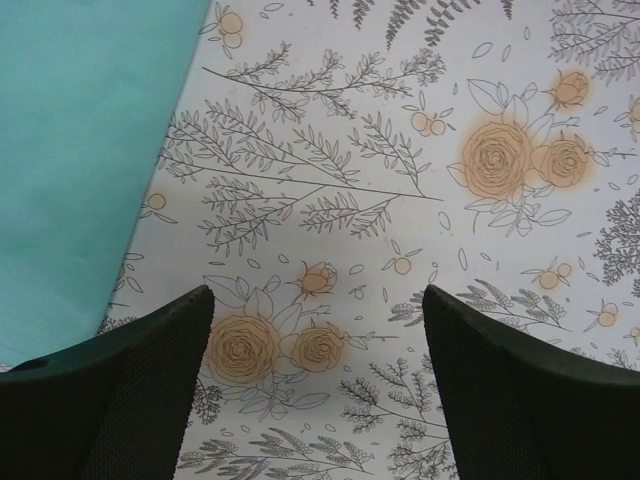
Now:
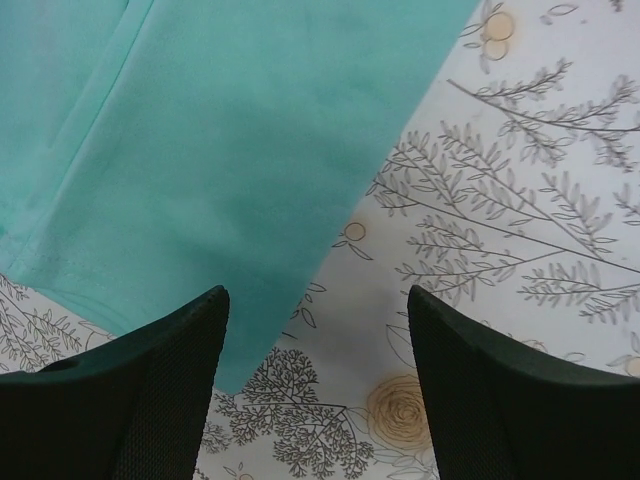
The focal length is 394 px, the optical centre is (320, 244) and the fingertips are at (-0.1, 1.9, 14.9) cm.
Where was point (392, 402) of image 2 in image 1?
[225, 343]
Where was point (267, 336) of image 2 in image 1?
[99, 309]
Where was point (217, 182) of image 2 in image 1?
[16, 177]
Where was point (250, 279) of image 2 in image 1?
[67, 258]
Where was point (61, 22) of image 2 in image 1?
out of view
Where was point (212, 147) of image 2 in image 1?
[4, 147]
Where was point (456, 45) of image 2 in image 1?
[201, 40]
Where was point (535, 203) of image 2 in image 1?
[293, 152]
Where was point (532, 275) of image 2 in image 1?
[307, 210]
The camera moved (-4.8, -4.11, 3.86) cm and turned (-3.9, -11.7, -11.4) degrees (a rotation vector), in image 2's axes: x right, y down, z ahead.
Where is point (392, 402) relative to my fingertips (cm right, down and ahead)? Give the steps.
Match in image 1: (225, 343)
Lens distortion: small
With the camera's turn undone = (225, 343) rotated by (3.9, 11.7, 11.4) degrees = (293, 300)
Shift in y = 300 - 402 = -102 px
Pixels from centre = 300 - 244 = 56 px
Depth = (focal length × move down - pixels from centre × move ahead) / shift = (394 × (-4.11) - 56 × 3.86) / (-102) = (-1619.34 - 216.16) / (-102) = -1835.5 / (-102) = 18.0 cm
Right of the camera = (x - centre x) × depth / focal length = (392 - 320) × 18.0 / 394 = 3.3 cm
Down from the camera = (y - centre y) × depth / focal length = (402 - 244) × 18.0 / 394 = 7.2 cm
From the fingertips = (right, down, depth) - fingertips = (3.3, 7.2, 18.0) - (-0.1, 1.9, 14.9) = (3.4, 5.3, 3.1) cm
Between the fingers? no
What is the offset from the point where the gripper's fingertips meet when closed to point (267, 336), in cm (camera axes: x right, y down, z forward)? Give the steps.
Match in image 1: (99, 309)
Lens distortion: small
With the camera's turn undone = (99, 309) rotated by (3.9, 11.7, 11.4) degrees = (191, 244)
Shift in y = 244 - 336 = -92 px
Pixels from centre = 244 - 244 = 0 px
Depth = (focal length × move down - pixels from centre × move ahead) / shift = (394 × (-4.11) - 0 × 3.86) / (-92) = (-1619.34 - 0) / (-92) = -1619.34 / (-92) = 17.6 cm
Right of the camera = (x - centre x) × depth / focal length = (267 - 320) × 17.6 / 394 = -2.4 cm
Down from the camera = (y - centre y) × depth / focal length = (336 - 244) × 17.6 / 394 = 4.1 cm
From the fingertips = (right, down, depth) - fingertips = (-2.4, 4.1, 17.6) - (-0.1, 1.9, 14.9) = (-2.3, 2.2, 2.7) cm
Between the fingers? no
